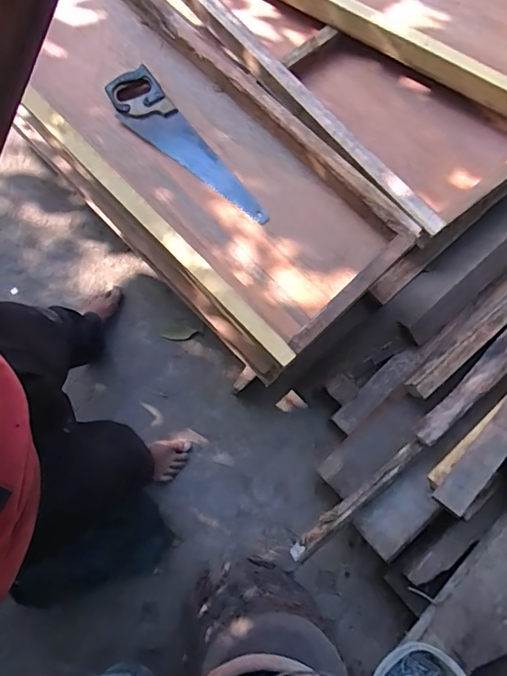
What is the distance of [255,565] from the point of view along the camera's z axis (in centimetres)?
108.3

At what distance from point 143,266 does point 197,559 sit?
0.801 m

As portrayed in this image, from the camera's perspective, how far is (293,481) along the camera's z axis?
1197mm

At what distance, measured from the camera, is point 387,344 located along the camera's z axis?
3.919ft

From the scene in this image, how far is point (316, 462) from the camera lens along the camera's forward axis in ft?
3.816

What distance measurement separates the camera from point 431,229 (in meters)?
1.102

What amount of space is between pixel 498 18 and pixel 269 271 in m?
0.942

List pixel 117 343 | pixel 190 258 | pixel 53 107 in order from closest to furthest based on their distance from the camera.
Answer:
pixel 190 258, pixel 53 107, pixel 117 343

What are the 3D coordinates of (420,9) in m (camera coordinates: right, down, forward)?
(0.439, -0.867, 1.237)

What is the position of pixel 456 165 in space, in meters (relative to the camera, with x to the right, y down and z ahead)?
(0.520, -0.441, 1.203)

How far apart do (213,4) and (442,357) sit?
1110 mm

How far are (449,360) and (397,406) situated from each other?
6.70 inches

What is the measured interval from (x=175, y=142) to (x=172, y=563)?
1.024m

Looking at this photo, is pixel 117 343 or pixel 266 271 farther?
pixel 117 343

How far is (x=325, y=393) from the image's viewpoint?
121.5 centimetres

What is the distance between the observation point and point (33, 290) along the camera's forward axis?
1.330 meters

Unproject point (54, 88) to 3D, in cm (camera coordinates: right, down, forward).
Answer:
(-47.9, -59.8, 109.5)

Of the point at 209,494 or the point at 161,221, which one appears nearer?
the point at 161,221

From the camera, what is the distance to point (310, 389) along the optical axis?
1232 millimetres

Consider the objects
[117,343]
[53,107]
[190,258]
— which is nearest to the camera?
[190,258]

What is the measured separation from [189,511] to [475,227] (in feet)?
3.489

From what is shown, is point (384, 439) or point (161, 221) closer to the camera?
point (161, 221)

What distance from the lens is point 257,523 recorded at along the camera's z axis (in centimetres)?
118.0
